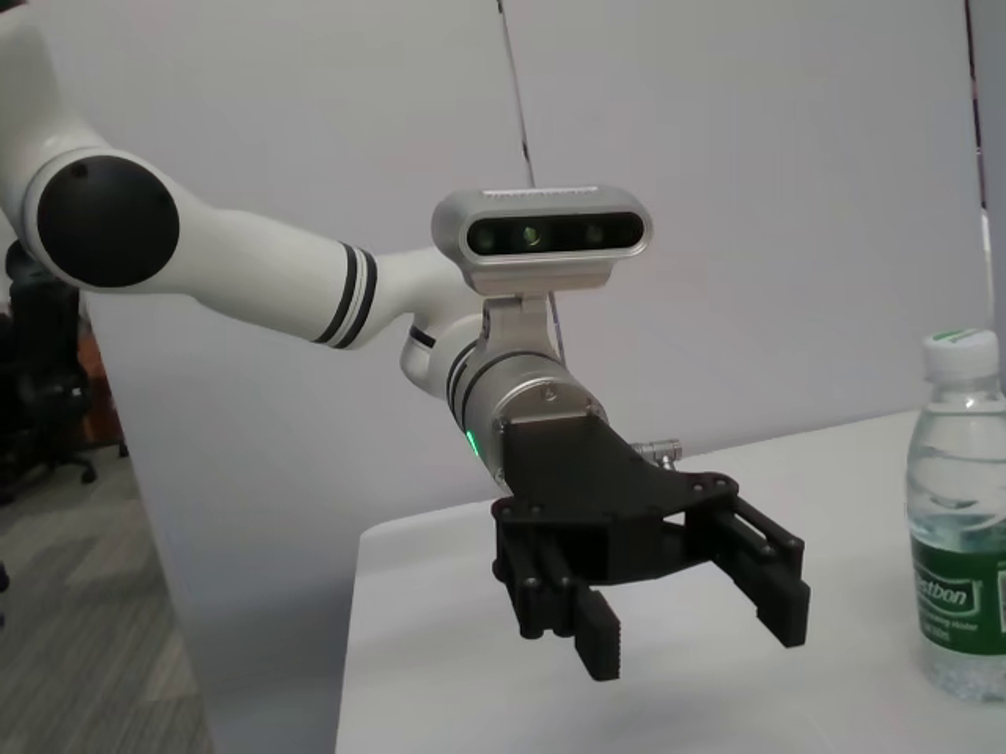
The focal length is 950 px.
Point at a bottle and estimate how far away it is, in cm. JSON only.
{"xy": [959, 536], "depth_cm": 45.1}
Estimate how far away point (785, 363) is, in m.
0.890
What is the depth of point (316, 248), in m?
0.519
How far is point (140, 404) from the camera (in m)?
0.835
